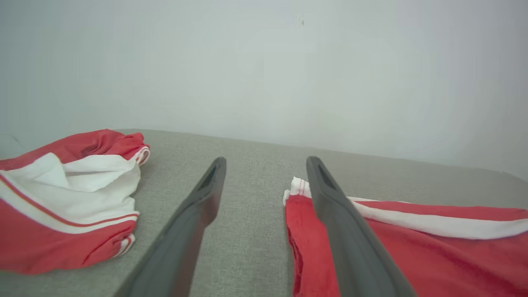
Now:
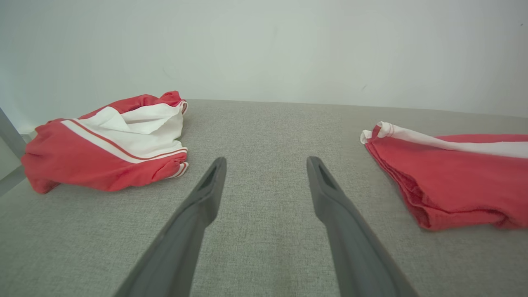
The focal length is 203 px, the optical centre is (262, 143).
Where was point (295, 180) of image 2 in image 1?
[264, 267]
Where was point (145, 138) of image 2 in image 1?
[88, 198]
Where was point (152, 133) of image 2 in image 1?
[98, 191]
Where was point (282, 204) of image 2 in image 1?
out of view
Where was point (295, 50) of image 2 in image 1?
[280, 88]
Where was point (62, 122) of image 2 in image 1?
out of view
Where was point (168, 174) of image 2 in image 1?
[104, 258]
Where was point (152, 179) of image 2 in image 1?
[84, 263]
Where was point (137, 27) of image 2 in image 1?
[113, 48]
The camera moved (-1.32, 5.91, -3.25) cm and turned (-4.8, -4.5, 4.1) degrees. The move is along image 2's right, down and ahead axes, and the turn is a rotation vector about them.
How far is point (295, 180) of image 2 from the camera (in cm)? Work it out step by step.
In image 1: (264, 267)
Lens distortion: small
With the camera's turn undone = (264, 267) rotated by (4.8, 4.5, -4.1) degrees = (287, 244)
Shift in y = 244 - 180 = 64 px
Pixels from centre = 244 - 143 = 101 px
Depth = (focal length * move down - pixels from centre * move ahead) / shift = (203 * 5.91 - 101 * (-3.25)) / 64 = (1199.73 - (-328.25)) / 64 = 1527.98 / 64 = 23.9 cm
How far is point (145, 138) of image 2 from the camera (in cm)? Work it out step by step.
In image 1: (88, 198)
Lens distortion: too large to triangulate
Depth by eye: about 26.4 cm
